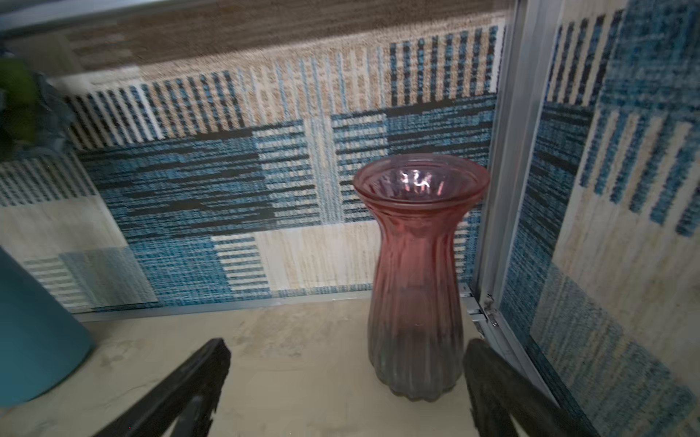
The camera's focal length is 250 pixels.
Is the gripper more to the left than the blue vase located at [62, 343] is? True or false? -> false
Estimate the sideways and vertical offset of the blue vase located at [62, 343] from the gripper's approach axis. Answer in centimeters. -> left by 36.8, then down by 19.6
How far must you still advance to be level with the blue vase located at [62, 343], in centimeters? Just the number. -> 15.8
